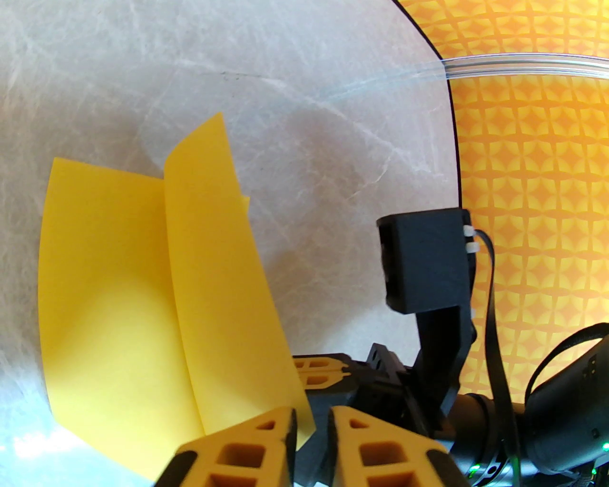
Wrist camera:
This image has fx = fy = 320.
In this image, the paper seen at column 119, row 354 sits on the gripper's left.
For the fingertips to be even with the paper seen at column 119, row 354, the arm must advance 2.0cm.
